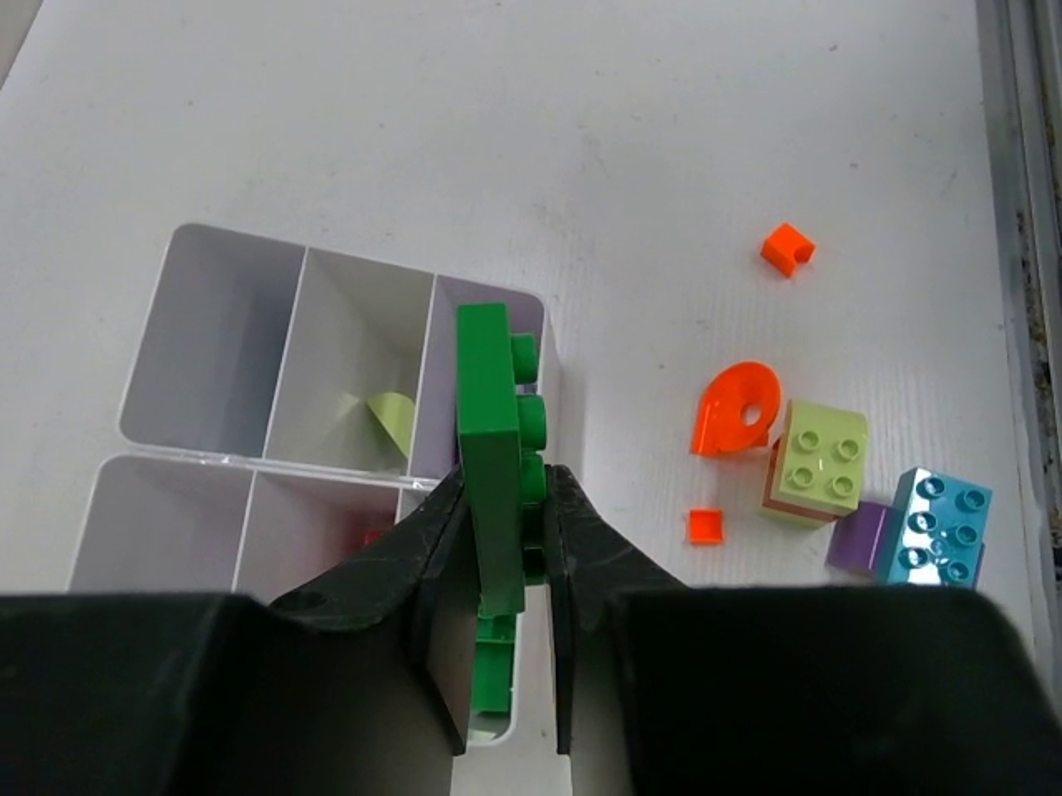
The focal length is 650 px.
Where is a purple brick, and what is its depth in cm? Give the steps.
Position in the image: (857, 531)
Endpoints: (848, 569), (868, 501)
Apparent size = √((868 - 848)² + (569 - 501)²) = 71 px
Real size ≈ 3.3 cm
Distance = focal length × real size / apparent size = 650 × 3.3 / 71 = 30.2 cm
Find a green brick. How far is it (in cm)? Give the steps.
Position in the image: (823, 438)
Endpoints: (812, 507), (832, 408)
Apparent size = √((832 - 812)² + (507 - 408)²) = 101 px
Real size ≈ 4.4 cm
Distance = focal length × real size / apparent size = 650 × 4.4 / 101 = 28.3 cm
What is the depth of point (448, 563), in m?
0.089
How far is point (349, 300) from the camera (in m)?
0.308
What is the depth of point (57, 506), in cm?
37.8
